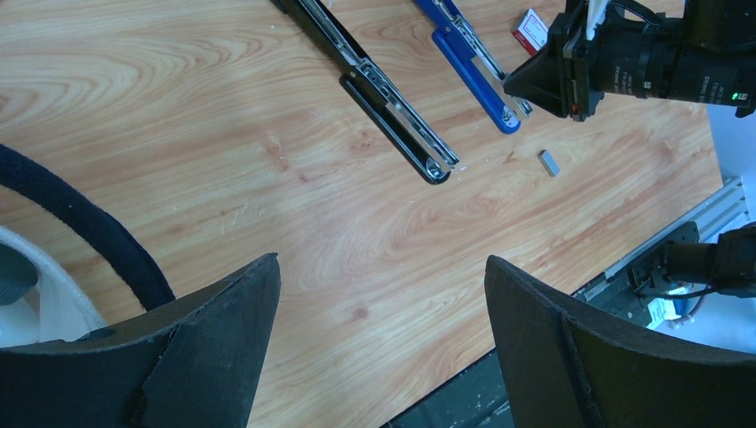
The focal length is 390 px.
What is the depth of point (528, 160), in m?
0.490
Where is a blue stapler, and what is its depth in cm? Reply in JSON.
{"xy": [476, 66], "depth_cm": 44.2}
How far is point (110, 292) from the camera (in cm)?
28.5
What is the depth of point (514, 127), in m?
0.472
